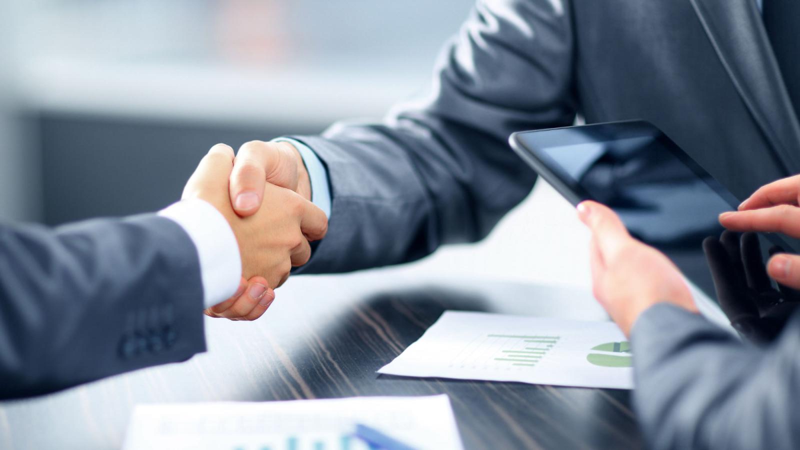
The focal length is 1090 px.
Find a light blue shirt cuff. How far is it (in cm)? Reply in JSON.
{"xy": [314, 174], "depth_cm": 111.3}
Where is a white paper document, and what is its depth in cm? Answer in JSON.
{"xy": [519, 351], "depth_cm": 89.9}
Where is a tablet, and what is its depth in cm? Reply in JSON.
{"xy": [638, 186], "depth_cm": 88.9}
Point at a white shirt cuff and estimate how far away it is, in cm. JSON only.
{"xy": [210, 247], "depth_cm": 86.6}
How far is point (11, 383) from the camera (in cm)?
73.7
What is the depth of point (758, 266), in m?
0.87
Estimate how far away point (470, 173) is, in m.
1.29
